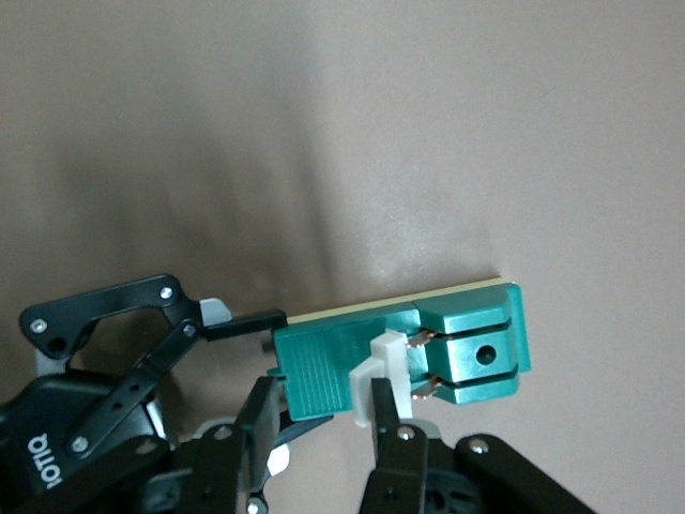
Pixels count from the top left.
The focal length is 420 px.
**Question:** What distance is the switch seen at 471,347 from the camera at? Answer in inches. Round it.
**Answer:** 7 inches

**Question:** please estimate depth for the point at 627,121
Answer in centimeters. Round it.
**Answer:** 22 centimeters

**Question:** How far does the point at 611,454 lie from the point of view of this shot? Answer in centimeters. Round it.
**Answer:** 23 centimeters

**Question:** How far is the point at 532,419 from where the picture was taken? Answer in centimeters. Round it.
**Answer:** 23 centimeters

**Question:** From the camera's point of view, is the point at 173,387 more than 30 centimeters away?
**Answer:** no

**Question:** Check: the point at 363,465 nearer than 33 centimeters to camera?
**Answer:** yes

